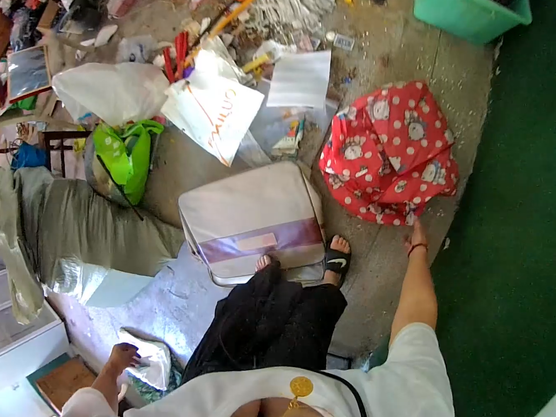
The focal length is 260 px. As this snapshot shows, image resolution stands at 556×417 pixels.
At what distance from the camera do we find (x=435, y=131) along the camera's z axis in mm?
750

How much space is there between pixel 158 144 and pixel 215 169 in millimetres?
365

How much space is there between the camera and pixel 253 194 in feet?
3.441

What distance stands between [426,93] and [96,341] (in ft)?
11.170

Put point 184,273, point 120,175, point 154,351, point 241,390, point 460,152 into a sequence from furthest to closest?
point 154,351 → point 184,273 → point 120,175 → point 460,152 → point 241,390

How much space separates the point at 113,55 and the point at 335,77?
67.05 inches

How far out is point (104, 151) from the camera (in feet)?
3.523

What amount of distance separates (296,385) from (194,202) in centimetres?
103.4

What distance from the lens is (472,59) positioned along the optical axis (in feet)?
2.687

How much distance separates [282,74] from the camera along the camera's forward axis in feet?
3.288

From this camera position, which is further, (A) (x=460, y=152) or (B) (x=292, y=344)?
(A) (x=460, y=152)

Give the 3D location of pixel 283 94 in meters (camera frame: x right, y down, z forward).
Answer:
(0.023, -0.485, 1.014)

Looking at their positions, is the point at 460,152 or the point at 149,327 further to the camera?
the point at 149,327

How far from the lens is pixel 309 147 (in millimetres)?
1061

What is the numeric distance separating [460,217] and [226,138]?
1.118 metres

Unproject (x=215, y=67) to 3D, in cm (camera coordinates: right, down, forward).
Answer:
(-28.0, -63.0, 99.6)

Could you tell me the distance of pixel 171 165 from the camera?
1.291m

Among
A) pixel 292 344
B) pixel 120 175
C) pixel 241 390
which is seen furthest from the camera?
pixel 120 175

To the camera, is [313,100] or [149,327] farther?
[149,327]

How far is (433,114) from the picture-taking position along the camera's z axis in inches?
29.15

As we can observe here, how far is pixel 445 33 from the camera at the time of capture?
0.828m

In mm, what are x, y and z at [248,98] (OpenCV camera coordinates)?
(-130, -482, 1042)

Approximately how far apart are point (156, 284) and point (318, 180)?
1180 millimetres
